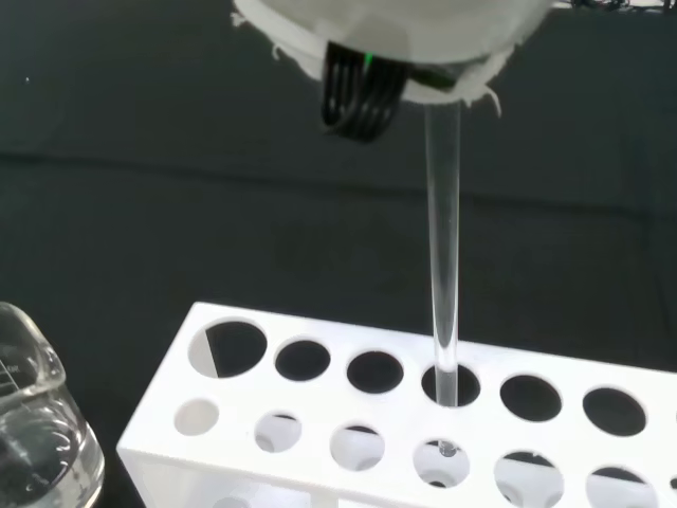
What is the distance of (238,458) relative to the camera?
0.222 meters

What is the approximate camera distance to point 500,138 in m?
0.517

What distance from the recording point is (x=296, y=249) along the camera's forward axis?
0.430 meters

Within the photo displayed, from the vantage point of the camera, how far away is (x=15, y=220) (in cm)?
46.2

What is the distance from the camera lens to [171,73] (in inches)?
24.20

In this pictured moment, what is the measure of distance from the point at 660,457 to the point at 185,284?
0.937 ft

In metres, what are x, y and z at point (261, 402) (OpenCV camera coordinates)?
(-0.029, 0.055, 0.238)

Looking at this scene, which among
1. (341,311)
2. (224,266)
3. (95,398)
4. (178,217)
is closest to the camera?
(95,398)

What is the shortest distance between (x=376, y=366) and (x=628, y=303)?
6.16 inches

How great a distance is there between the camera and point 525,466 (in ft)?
1.015

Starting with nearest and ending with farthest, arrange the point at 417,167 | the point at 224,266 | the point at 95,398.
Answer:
1. the point at 95,398
2. the point at 224,266
3. the point at 417,167

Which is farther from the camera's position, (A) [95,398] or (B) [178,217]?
(B) [178,217]

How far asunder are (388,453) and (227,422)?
5.8cm

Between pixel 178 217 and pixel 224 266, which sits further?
pixel 178 217

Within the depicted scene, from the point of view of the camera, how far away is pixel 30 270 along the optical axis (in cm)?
42.4

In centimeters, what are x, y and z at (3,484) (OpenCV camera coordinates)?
(-14.6, 9.9, 28.1)

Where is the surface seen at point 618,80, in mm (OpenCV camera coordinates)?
(244, -154, 576)

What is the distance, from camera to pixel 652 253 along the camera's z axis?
416mm

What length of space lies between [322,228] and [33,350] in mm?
217

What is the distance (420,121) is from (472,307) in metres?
0.209

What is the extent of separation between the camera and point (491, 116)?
54.1cm

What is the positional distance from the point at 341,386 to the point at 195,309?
75 millimetres

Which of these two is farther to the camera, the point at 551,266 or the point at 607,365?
the point at 551,266
